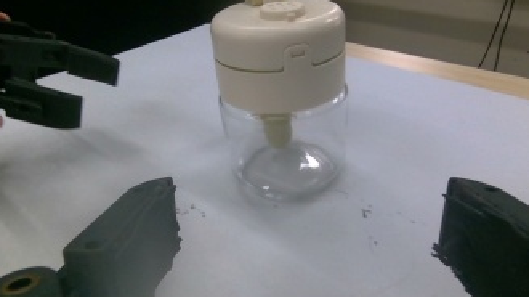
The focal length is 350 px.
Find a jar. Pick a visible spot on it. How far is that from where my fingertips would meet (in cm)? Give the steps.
Where the fingertips would meet: pixel (304, 193), depth ≈ 11.2 cm
Jar: pixel (282, 101), depth ≈ 19.3 cm
Ahead = object depth - fingertip depth = 19.3 - 11.2 = 8.1 cm
Right of the fingertips ≈ -0.5 cm
Down from the fingertips ≈ -4.6 cm
Straight-line distance = √(ahead² + right² + down²) = √(8.1² + (-0.5)² + (-4.6)²) = 9.3 cm
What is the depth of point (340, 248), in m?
0.21
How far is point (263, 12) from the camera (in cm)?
18.3
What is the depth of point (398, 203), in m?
0.23
